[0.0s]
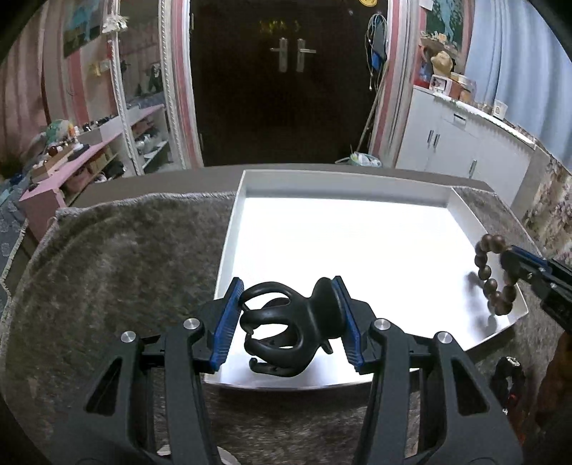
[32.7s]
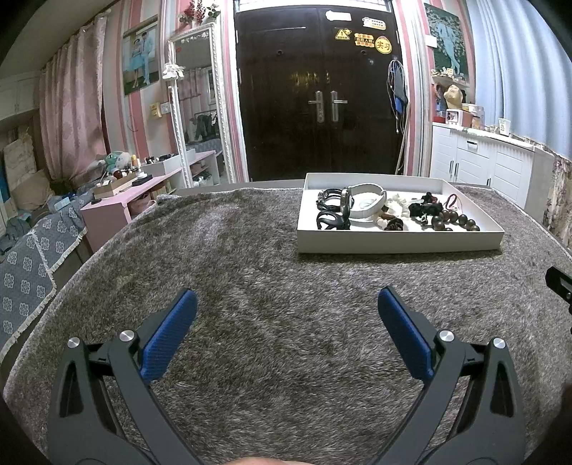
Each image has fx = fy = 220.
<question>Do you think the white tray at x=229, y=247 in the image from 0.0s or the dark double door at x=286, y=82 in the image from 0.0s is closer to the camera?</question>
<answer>That's the white tray.</answer>
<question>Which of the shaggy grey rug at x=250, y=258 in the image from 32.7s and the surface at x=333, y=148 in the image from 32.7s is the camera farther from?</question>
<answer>The surface at x=333, y=148 in the image from 32.7s is the more distant one.</answer>
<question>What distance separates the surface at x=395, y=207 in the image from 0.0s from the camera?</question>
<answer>Roughly 28.8cm.</answer>
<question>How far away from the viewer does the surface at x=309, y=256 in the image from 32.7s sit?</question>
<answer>26.8cm.</answer>
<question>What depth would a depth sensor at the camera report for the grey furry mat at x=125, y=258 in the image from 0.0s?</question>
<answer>It's roughly 20.2cm from the lens.</answer>
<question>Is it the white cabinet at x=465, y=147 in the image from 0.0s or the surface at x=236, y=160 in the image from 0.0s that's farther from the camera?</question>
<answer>The surface at x=236, y=160 in the image from 0.0s is further away.</answer>
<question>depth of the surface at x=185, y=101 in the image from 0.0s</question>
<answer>Approximately 122.4cm.</answer>
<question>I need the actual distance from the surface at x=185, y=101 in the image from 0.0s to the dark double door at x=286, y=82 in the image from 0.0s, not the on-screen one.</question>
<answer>Close to 73.3cm.</answer>
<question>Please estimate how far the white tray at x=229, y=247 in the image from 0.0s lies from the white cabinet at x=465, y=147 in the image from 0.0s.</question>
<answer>Roughly 126.2cm in a straight line.</answer>
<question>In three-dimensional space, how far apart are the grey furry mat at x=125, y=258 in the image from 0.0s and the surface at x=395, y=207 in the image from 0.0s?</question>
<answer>Straight line: 35.6cm.</answer>
